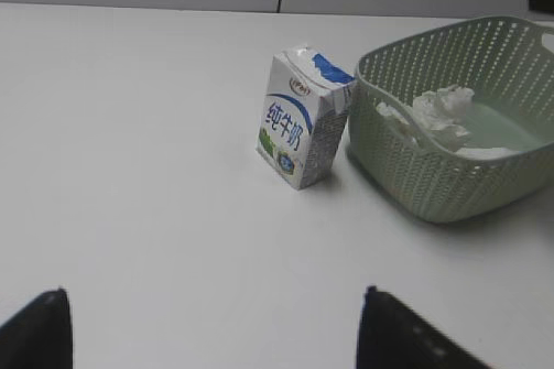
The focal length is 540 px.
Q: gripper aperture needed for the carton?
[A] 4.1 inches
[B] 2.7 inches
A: [B]
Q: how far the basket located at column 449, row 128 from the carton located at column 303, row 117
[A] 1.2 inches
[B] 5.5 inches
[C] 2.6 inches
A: [B]
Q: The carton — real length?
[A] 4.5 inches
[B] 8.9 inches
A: [A]
